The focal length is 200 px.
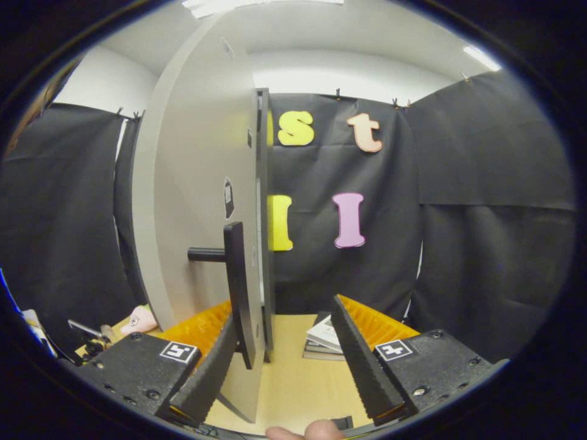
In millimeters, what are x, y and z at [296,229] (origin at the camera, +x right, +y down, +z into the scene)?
(14, 52, 944)

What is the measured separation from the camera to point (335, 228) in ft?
3.050

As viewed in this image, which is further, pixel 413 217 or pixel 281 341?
pixel 413 217

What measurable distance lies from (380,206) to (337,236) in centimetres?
27.4

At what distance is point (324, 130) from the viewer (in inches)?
35.93

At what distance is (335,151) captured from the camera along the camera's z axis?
913mm

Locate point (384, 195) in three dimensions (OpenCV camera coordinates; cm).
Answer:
(46.0, -14.2, 90.9)

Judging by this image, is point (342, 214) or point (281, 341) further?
point (342, 214)

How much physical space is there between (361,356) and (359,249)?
0.905 metres

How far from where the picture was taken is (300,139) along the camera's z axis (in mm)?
920

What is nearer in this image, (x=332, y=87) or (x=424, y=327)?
(x=424, y=327)

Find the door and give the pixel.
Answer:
(196, 183)

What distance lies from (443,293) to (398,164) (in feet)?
2.581

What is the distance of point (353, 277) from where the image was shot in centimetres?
93.4

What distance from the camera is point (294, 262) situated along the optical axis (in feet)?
3.111

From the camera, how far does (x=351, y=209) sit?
3.009 ft

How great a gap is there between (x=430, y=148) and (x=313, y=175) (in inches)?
25.89

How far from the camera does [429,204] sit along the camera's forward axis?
2.764ft
